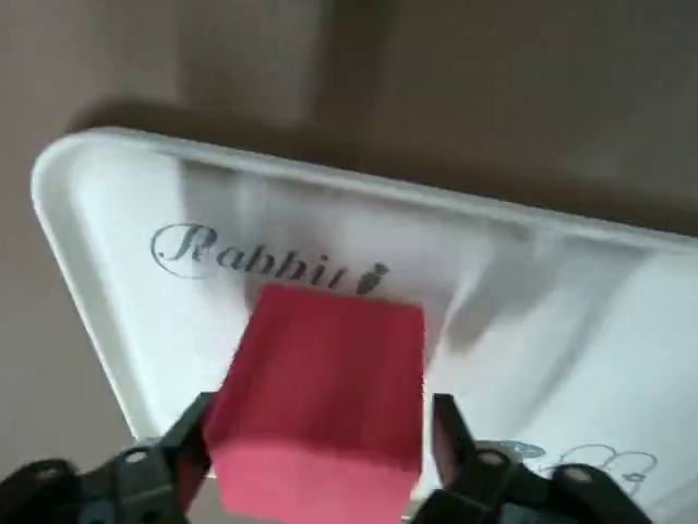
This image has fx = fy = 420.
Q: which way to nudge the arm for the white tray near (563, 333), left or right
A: Right
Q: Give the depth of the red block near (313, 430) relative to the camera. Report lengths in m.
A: 0.116 m
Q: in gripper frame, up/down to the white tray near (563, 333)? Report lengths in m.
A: Up by 0.026 m
